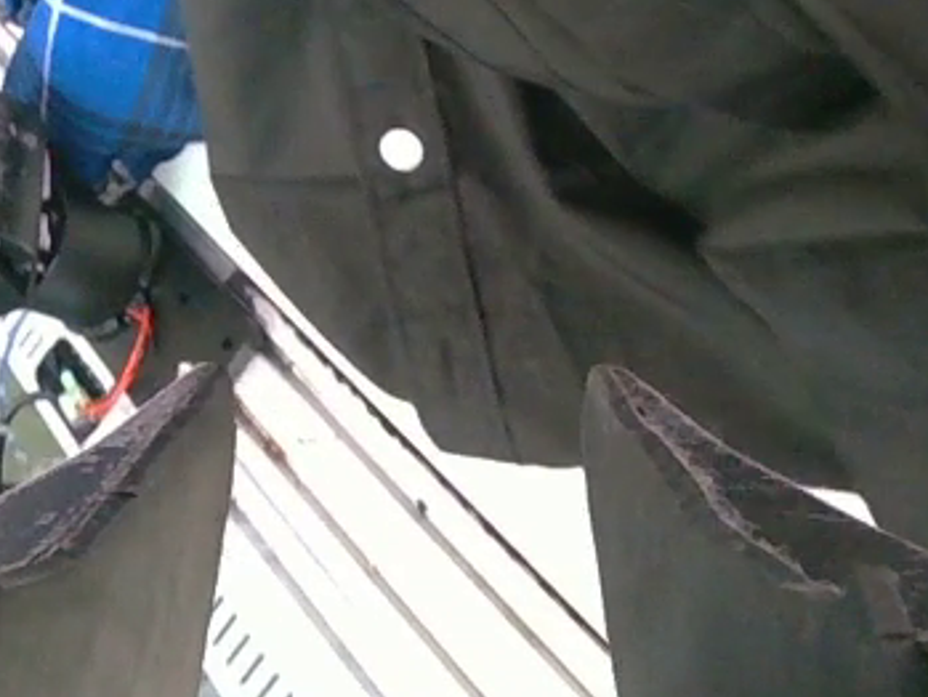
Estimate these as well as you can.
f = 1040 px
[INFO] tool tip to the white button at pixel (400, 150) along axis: 5.4 in.
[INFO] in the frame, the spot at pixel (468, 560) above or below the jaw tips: Below.
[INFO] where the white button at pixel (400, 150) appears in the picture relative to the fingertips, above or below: Above.
